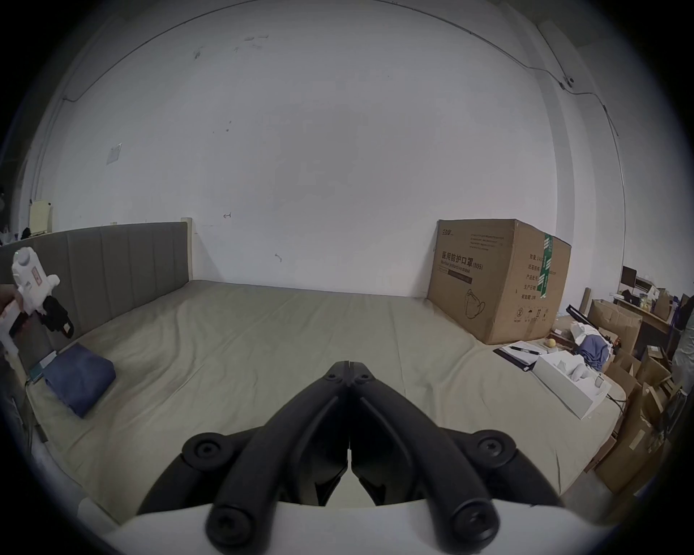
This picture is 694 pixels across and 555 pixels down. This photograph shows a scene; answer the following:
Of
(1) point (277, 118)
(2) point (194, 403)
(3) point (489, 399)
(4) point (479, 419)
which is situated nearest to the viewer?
(2) point (194, 403)

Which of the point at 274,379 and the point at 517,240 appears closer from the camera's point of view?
the point at 274,379

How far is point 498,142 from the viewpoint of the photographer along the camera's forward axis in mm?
1026

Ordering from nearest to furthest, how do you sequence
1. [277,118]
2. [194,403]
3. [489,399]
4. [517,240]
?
[194,403]
[489,399]
[517,240]
[277,118]

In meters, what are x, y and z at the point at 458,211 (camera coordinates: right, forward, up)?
(0.705, 1.134, 0.416)

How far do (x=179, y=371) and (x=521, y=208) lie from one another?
6.744 feet

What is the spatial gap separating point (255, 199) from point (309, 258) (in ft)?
1.51

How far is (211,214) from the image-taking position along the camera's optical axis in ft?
3.31

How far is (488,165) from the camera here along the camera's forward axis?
107.0 centimetres

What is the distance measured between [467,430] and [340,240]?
3.329ft

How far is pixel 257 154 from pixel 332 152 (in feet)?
1.41

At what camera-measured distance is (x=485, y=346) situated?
0.64 metres

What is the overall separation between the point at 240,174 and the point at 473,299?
1.36 metres

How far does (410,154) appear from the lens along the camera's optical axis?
3.405 feet

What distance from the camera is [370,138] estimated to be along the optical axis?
1.00 meters

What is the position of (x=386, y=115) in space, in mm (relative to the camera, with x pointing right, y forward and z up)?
(238, 966, 971)

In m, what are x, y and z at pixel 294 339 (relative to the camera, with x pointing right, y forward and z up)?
(-0.160, 0.602, -0.190)

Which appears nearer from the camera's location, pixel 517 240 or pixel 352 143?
pixel 517 240

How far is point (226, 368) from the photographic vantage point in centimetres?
41.6

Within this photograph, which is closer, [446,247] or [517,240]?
[517,240]

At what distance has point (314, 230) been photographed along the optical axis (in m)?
1.09

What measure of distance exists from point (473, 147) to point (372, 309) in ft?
4.17

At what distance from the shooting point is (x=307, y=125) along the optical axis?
0.95m
